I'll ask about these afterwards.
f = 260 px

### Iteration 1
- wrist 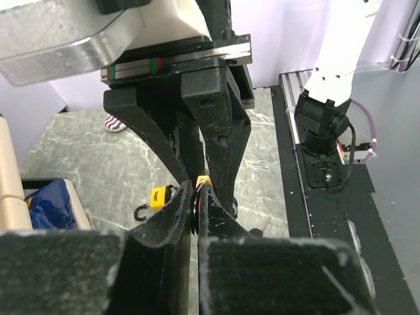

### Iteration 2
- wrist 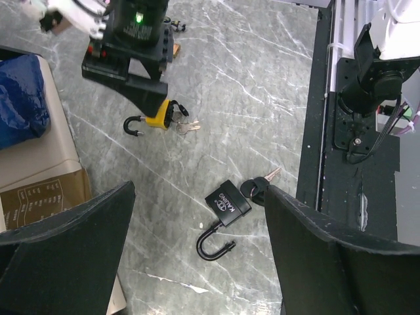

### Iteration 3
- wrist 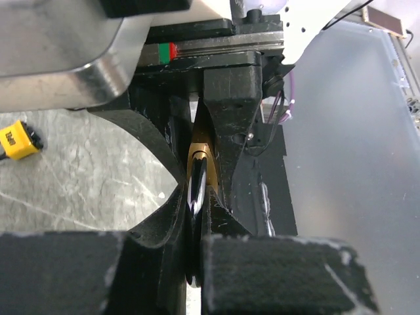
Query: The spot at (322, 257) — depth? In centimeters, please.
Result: About 3.3 cm from the camera.
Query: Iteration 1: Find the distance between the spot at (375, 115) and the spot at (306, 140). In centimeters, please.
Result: It comes to 19.3 cm.
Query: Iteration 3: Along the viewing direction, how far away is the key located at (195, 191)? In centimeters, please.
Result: Estimated at 12.1 cm.
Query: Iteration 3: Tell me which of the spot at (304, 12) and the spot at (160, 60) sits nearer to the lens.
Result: It's the spot at (160, 60).
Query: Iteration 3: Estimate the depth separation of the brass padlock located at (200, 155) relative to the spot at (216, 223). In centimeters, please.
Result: Looks like 4.3 cm.
